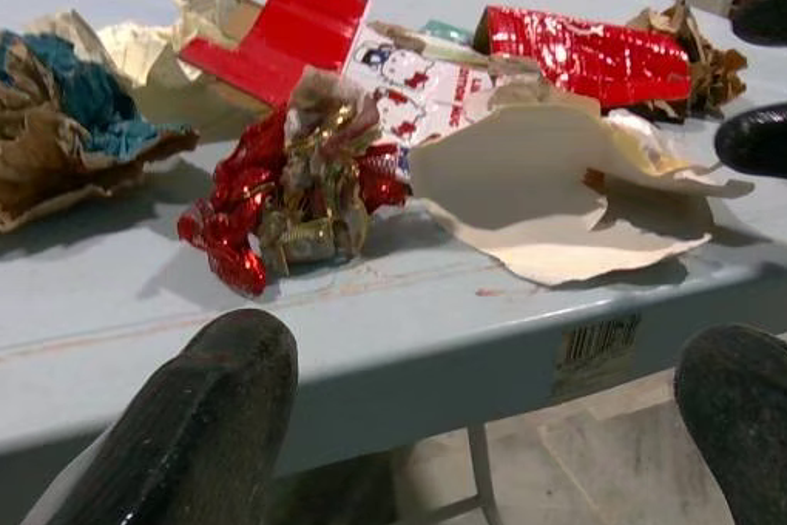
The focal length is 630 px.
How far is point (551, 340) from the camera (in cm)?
20.5
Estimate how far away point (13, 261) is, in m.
0.200
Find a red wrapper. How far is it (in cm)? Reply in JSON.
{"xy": [621, 65], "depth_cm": 33.5}
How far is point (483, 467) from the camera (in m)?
0.816
